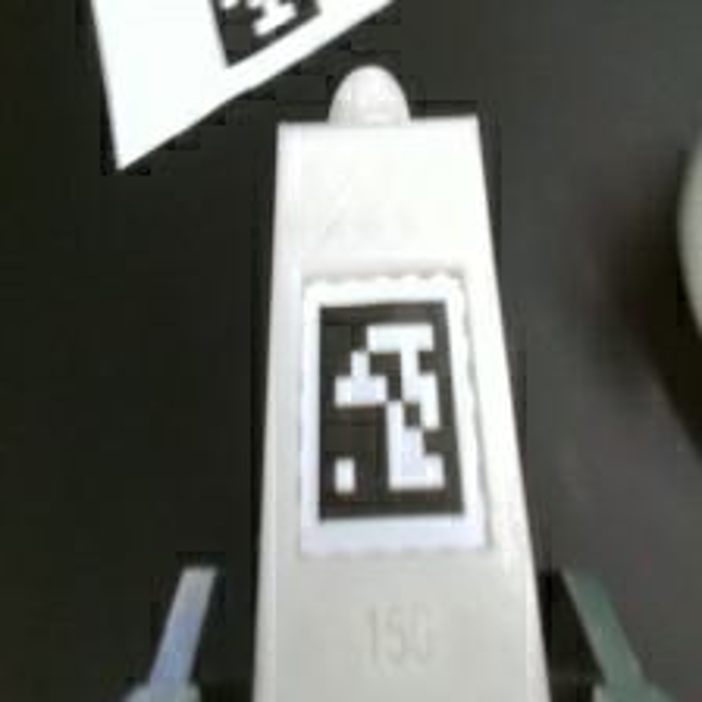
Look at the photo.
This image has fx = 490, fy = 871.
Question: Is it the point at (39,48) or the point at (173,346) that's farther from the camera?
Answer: The point at (39,48)

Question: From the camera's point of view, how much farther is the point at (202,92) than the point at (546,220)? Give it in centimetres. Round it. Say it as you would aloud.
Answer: Three centimetres

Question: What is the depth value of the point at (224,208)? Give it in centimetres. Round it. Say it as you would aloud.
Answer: Twenty-one centimetres

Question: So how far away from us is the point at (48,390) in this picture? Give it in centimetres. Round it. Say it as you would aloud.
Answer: Nineteen centimetres

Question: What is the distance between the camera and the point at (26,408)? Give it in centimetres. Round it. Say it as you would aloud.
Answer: Nineteen centimetres

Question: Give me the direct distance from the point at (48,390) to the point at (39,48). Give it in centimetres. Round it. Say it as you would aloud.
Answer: Twelve centimetres

